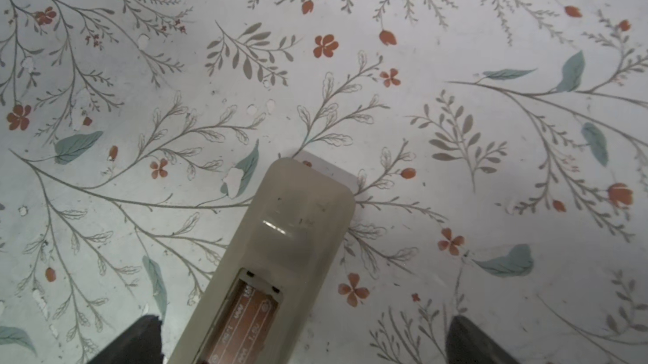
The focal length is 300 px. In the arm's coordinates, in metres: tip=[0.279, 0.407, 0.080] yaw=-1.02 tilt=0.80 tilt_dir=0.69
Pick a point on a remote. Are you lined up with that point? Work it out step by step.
Remote: at (274, 274)
Going straight down, the gripper lands at: (317, 311)
Gap right in the picture ≈ -0.018 m
Gap up in the picture ≈ 0.017 m
Picture right, in the arm's axes = (cos(yaw), sin(yaw)) = (cos(-1.02), sin(-1.02)) = (0.523, -0.852)
Picture up, in the arm's axes = (-sin(yaw), cos(yaw)) = (0.852, 0.523)
Move = gap right * picture right + gap up * picture up = -0.018 * (0.523, -0.852) + 0.017 * (0.852, 0.523) = (0.005, 0.024) m
New position = tip + move = (0.279, 0.407) + (0.005, 0.024) = (0.284, 0.431) m
Distance to move = sqrt(0.005^2 + 0.024^2) = 0.025 m
Lined up (within 0.02 m)? 0.025 >= 0.02, so no
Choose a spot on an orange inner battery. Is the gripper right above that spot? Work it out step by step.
Orange inner battery: at (247, 333)
Going straight down, the gripper lands at: (317, 311)
Gap right in the picture ≈ -0.031 m
Gap up in the picture ≈ -0.007 m
Picture right, in the arm's axes = (cos(yaw), sin(yaw)) = (cos(-1.02), sin(-1.02)) = (0.523, -0.852)
Picture up, in the arm's axes = (-sin(yaw), cos(yaw)) = (0.852, 0.523)
Move = gap right * picture right + gap up * picture up = -0.031 * (0.523, -0.852) + (-0.007) * (0.852, 0.523) = (-0.022, 0.023) m
New position = tip + move = (0.279, 0.407) + (-0.022, 0.023) = (0.257, 0.430) m
Distance to move = sqrt((-0.022)^2 + 0.023^2) = 0.032 m
Lined up (within 0.02 m)? 0.032 >= 0.02, so no
